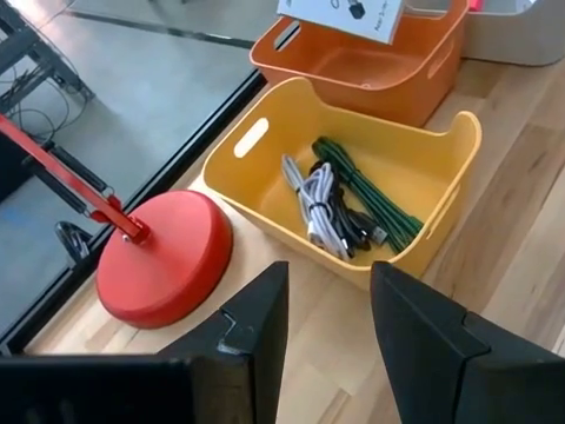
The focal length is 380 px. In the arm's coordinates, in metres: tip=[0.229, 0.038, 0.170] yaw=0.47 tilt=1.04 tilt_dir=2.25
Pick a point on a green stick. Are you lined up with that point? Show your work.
Green stick: at (376, 203)
Going straight down, the gripper lands at: (414, 406)
Offset right in the image ≈ -0.003 m
Offset up in the image ≈ 0.155 m
Image right, in the arm's axes = (cos(yaw), sin(yaw)) = (cos(0.47), sin(0.47)) = (0.892, 0.453)
Image up, in the arm's axes = (-sin(yaw), cos(yaw)) = (-0.453, 0.892)
Move = offset right × image right + offset up × image up = -0.003 × (0.892, 0.453) + 0.155 × (-0.453, 0.892) = (-0.073, 0.137) m
Goal = tip + move = (0.229, 0.038) + (-0.073, 0.137) = (0.156, 0.175) m
Distance to move = √((-0.073)² + 0.137²) = 0.155 m
Lined up (within 0.02 m)? 0.155 ≥ 0.02, so no
